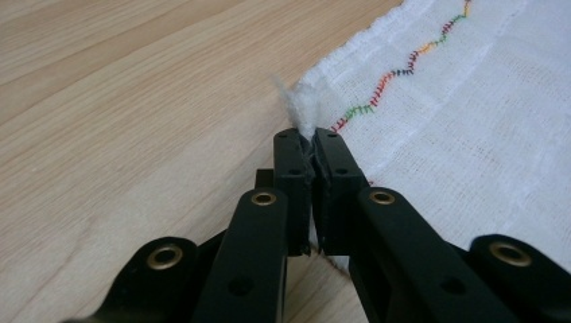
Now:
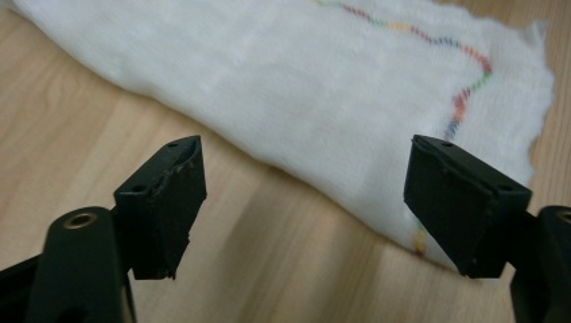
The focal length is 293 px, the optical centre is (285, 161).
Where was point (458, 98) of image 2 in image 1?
out of view
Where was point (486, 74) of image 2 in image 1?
out of view
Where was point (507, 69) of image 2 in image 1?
out of view
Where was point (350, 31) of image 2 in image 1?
out of view
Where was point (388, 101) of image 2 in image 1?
out of view
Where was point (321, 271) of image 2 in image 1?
out of view
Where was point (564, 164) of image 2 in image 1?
out of view
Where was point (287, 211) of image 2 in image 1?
out of view
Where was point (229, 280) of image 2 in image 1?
out of view
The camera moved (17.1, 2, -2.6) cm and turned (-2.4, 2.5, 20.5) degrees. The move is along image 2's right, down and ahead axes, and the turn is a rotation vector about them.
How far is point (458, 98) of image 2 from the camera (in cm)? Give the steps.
Same point in image 1: out of view, so can't triangulate
Depth ≈ 14.8 cm
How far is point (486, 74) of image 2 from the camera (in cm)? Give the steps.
Same point in image 1: out of view, so can't triangulate
Depth ≈ 15.4 cm
